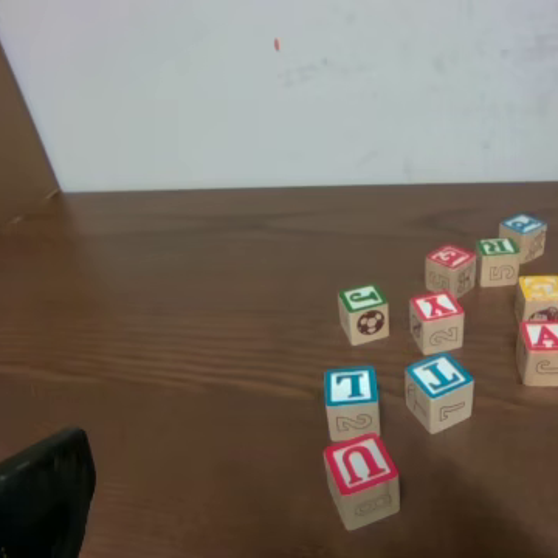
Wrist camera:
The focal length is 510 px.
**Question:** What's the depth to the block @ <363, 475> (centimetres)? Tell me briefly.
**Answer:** From the viewpoint of this photo, the block @ <363, 475> is 24.5 centimetres away.

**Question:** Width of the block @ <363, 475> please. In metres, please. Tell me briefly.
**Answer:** The true width of the block @ <363, 475> is 0.033 metres.

